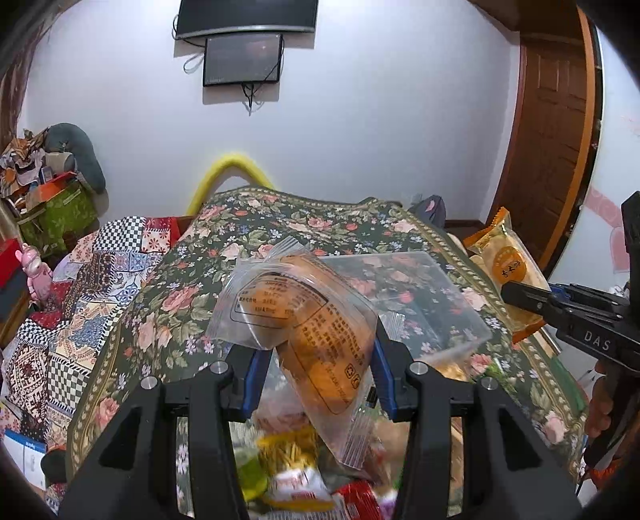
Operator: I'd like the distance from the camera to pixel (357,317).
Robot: 9.9 cm.
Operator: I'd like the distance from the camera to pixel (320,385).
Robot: 8.9 cm.
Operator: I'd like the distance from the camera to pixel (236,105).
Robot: 107.7 cm.
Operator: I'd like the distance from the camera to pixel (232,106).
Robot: 107.5 cm.
